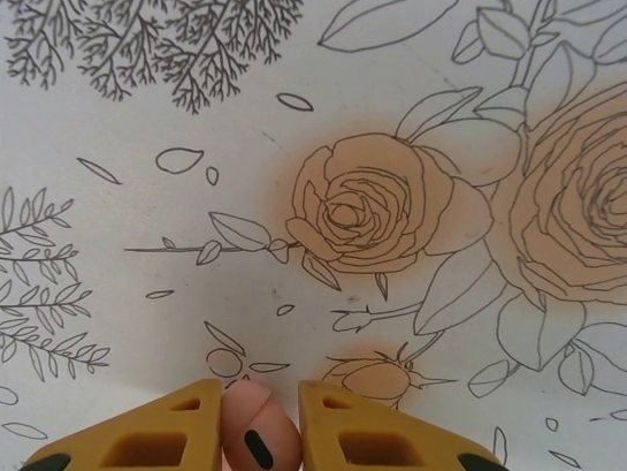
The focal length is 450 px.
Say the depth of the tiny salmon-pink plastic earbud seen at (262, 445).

about 8.2 cm

